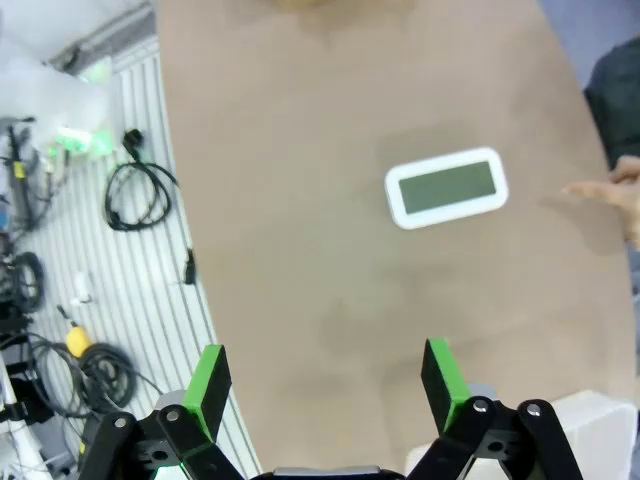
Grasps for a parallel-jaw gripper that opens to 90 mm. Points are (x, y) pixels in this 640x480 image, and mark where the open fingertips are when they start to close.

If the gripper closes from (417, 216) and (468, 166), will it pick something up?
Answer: No

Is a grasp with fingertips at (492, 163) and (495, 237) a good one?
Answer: No

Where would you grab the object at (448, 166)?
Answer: [[433, 155], [453, 227]]

